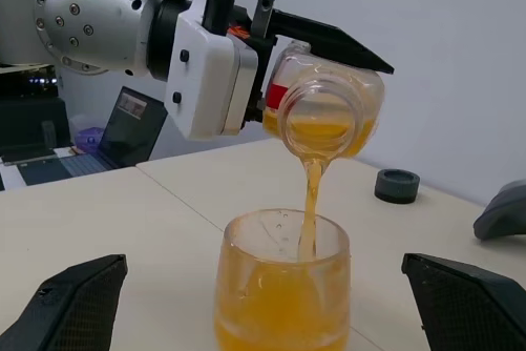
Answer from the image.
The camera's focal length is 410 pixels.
Q1. Viewing this photo on a small screen that starts at the top and scrolls down, which of the small dark round cap located at (x=395, y=185) or the laptop comes into view first?
A1. the laptop

Q2. Suppose a gust pushed the small dark round cap located at (x=395, y=185) leftward in the camera's view. Would that bring it nearer to the laptop side to side?
A2. yes

Q3. Is pulling the laptop to the left in the photo a way to move it away from the small dark round cap located at (x=395, y=185)?
A3. yes

Q4. Going from the bottom of the image toward the top, which do you get to later: the small dark round cap located at (x=395, y=185) or the laptop?
A4. the laptop

